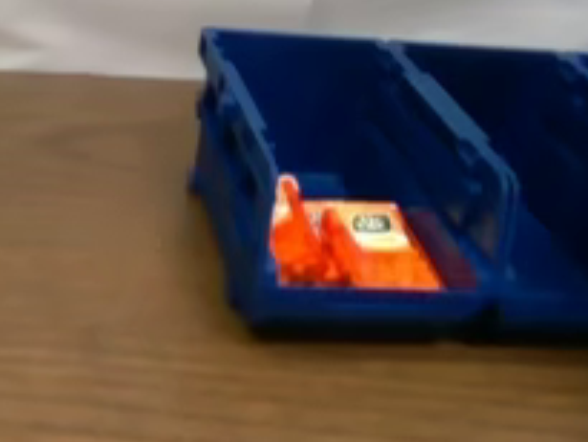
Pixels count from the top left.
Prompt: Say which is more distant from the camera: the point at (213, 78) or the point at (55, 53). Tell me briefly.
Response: My answer is the point at (55, 53).

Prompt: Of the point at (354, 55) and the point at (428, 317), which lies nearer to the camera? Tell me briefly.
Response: Pretty sure it's the point at (428, 317).

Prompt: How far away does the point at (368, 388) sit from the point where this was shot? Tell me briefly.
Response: 0.392 m.

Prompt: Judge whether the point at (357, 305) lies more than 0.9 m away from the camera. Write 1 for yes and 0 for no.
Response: 0

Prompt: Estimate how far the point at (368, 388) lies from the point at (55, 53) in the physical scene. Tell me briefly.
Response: Somewhere around 0.320 m.

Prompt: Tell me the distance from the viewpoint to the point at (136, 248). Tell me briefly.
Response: 0.444 m.

